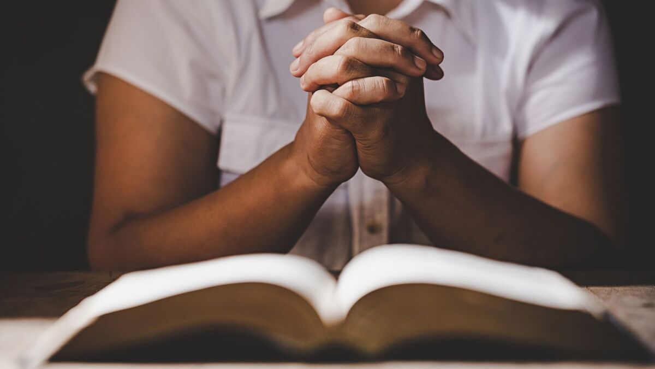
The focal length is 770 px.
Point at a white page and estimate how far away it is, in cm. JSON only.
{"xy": [456, 276], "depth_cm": 47.6}
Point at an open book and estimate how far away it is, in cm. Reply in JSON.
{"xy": [334, 304], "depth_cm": 47.5}
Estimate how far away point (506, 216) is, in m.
0.651
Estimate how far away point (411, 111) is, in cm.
56.4
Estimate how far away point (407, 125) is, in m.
0.565
